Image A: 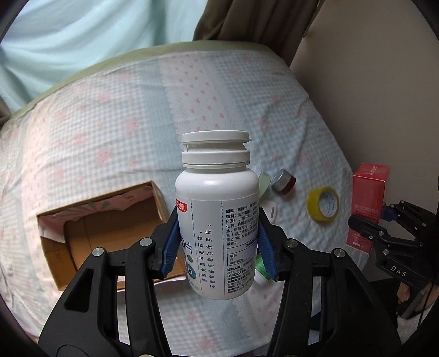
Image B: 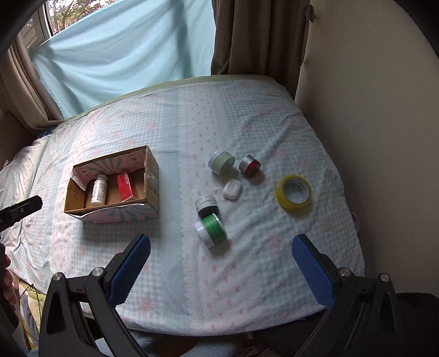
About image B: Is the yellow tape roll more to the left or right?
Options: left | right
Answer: right
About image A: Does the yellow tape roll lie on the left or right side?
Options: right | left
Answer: right
